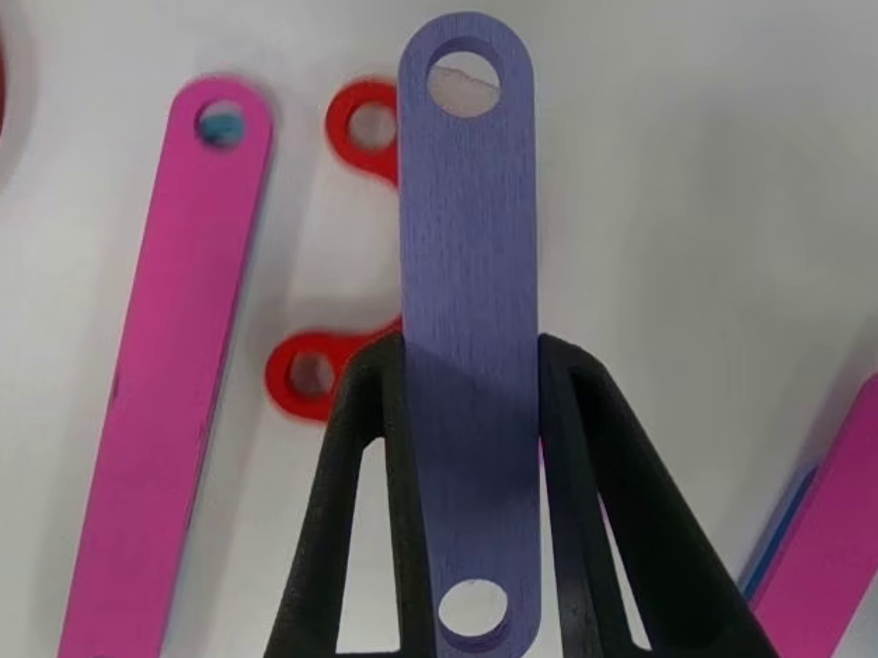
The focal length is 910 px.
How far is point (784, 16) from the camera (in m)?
0.184
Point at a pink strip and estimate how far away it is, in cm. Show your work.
Pixel: (209, 171)
Edges: (112, 387), (212, 409)
Apparent size = √((212 - 112)² + (409 - 387)²) = 102 px
True size ≈ 2.0 cm
Distance from the camera = focal length × true size / apparent size = 910 × 2.0 / 102 = 17.8 cm
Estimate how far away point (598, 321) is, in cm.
18.9
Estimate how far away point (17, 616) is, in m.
0.191
